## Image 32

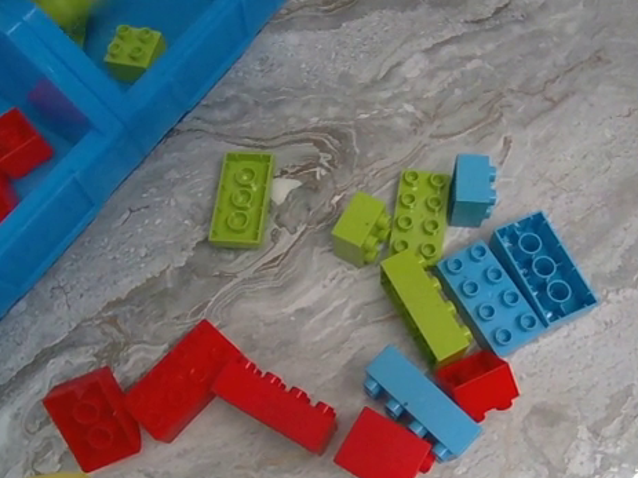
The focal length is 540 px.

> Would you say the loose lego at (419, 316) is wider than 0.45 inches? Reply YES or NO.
YES
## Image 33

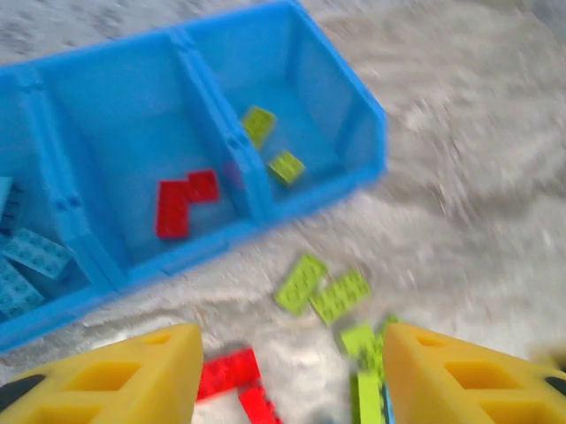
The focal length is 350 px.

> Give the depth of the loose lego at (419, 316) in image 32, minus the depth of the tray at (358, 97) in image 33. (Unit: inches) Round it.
-3 inches
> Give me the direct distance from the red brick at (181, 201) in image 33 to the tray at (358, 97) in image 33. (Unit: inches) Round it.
around 9 inches
